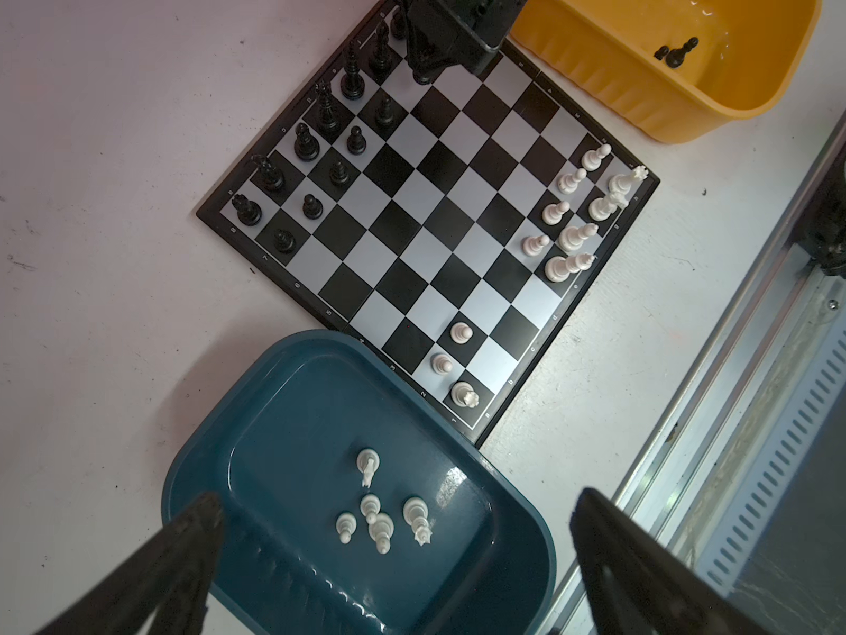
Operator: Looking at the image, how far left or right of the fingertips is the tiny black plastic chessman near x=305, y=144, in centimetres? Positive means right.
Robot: -6.4
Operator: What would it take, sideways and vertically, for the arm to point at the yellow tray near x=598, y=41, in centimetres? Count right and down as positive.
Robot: 16.5, -14.1
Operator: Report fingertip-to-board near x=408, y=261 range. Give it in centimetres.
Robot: 21.6
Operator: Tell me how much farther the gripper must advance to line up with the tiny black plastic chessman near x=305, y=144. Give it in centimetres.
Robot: 23.6
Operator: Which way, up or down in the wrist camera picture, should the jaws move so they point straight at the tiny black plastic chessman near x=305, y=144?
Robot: up
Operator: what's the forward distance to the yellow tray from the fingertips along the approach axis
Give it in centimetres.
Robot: 27.5
